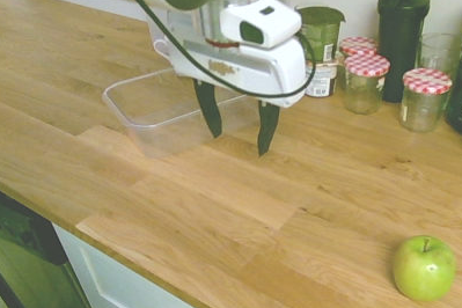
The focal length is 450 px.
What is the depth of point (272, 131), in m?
0.62
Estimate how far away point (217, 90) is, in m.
0.64
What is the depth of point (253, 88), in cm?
56.4
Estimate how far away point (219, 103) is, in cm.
65.1
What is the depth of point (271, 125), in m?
0.61
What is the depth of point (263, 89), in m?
0.56
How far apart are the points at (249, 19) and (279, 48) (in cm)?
4.5
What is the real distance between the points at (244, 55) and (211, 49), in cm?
5.3
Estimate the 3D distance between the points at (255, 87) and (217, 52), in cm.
6.6
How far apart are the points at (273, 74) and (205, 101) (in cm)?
14.5
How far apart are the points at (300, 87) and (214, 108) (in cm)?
15.7
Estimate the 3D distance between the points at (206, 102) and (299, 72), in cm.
16.7
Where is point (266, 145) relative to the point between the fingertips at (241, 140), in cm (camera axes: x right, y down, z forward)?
3.9, 0.9, -3.3
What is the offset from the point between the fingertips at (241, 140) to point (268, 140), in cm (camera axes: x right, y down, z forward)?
4.1, 0.3, -3.7
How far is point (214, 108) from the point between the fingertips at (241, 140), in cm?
5.9
